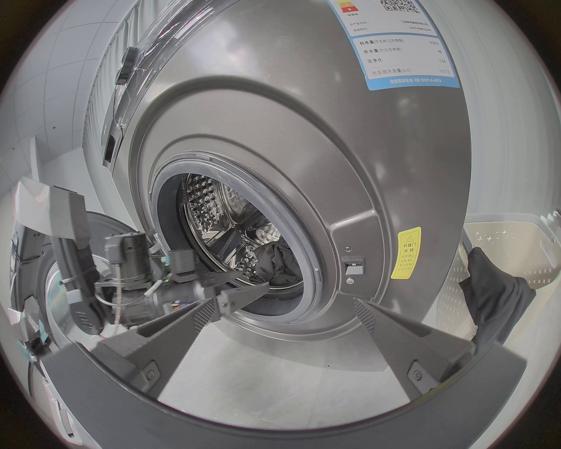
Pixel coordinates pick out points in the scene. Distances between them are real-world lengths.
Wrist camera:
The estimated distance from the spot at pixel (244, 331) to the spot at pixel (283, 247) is 26.4 centimeters.
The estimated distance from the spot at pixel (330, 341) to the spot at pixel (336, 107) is 32.8 centimeters.
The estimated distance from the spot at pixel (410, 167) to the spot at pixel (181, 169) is 20.9 centimeters.
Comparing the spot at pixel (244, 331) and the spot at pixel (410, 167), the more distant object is the spot at pixel (244, 331).
